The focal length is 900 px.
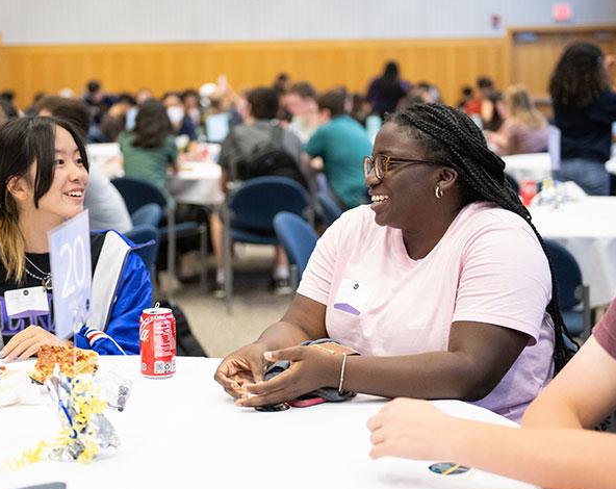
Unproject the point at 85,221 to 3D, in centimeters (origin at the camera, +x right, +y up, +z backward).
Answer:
(-53, 6, -215)

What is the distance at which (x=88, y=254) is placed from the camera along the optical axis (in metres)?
2.19

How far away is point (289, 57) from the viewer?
15.3 meters

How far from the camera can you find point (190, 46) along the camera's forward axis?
605 inches

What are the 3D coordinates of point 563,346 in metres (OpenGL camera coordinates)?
(0.60, -0.24, -2.09)

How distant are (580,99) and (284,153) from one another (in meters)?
2.13

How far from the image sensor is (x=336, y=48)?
15.3 m

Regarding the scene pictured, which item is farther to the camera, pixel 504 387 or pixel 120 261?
pixel 120 261

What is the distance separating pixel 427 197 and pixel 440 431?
0.86 m

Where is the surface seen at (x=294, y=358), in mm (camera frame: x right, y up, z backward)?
(-26, -226, -1785)

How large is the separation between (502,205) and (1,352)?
4.15 ft

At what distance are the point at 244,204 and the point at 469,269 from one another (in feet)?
13.1

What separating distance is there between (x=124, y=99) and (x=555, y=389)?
33.6ft

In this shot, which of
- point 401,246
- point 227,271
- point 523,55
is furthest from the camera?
point 523,55

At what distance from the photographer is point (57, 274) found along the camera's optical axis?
198 centimetres

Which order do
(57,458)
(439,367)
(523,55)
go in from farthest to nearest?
(523,55) → (439,367) → (57,458)

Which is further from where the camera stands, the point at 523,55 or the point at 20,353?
the point at 523,55

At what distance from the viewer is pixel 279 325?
2.18 metres

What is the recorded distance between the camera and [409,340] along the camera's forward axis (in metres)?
2.02

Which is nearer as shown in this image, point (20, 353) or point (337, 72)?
point (20, 353)

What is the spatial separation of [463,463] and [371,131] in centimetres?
797

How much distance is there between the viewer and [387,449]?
1366 millimetres

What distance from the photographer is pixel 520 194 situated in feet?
15.7
